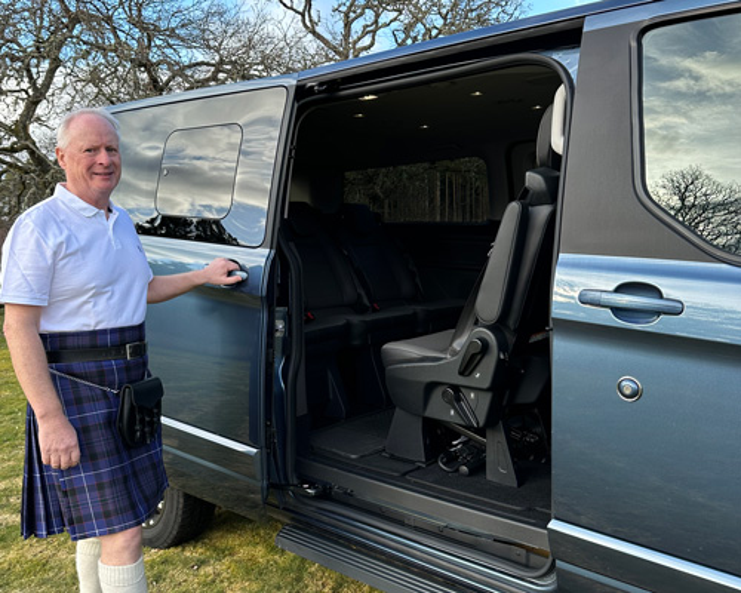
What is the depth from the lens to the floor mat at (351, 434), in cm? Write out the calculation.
Edge pixels: (310, 444), (391, 421)
Physical span across the line of sight ~ 38.6 cm
Apparent span = sqrt((391 - 310)**2 + (444 - 421)**2) = 84 px
Focal length ~ 700 px
Depth = focal length * physical span / apparent span = 700 * 38.6 / 84 = 321.7 cm
